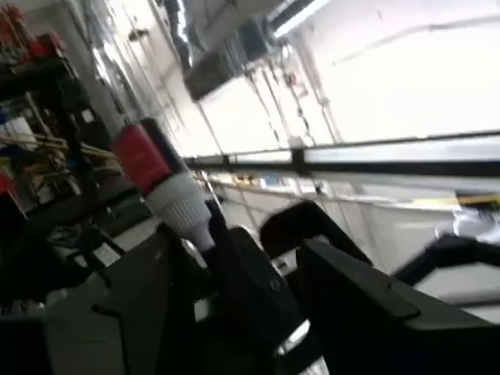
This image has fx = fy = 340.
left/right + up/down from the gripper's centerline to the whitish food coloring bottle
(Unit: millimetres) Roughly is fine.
18 left, 11 up

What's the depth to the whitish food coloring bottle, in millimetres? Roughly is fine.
109

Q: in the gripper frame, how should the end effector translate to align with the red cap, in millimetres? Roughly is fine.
30 left, 28 up

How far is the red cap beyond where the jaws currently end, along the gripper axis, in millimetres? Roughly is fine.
10

